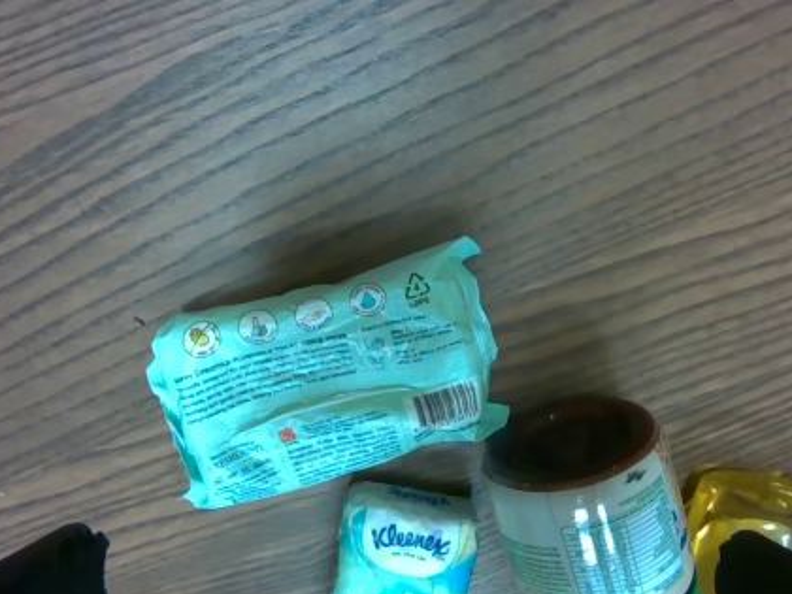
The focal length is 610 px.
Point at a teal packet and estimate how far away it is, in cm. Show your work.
Location: (321, 378)
Endpoints: (169, 420), (491, 333)
Apparent span = sqrt((491 - 169)**2 + (420 - 333)**2) = 334 px
True span ~ 12.0 cm
Distance from the camera = focal length * true span / apparent span = 610 * 12.0 / 334 = 21.9 cm
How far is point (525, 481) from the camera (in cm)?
20.3
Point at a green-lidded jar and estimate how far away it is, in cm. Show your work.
Location: (576, 468)
Endpoints: (512, 565), (684, 519)
Apparent span = sqrt((684 - 512)**2 + (565 - 519)**2) = 178 px
True span ~ 6.0 cm
Distance from the camera = focal length * true span / apparent span = 610 * 6.0 / 178 = 20.6 cm
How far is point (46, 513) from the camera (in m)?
0.25
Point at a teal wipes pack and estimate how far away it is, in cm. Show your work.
Location: (408, 538)
Endpoints: (338, 574), (466, 589)
Apparent span = sqrt((466 - 338)**2 + (589 - 574)**2) = 129 px
True span ~ 5.0 cm
Distance from the camera = focal length * true span / apparent span = 610 * 5.0 / 129 = 23.6 cm
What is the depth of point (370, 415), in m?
0.22
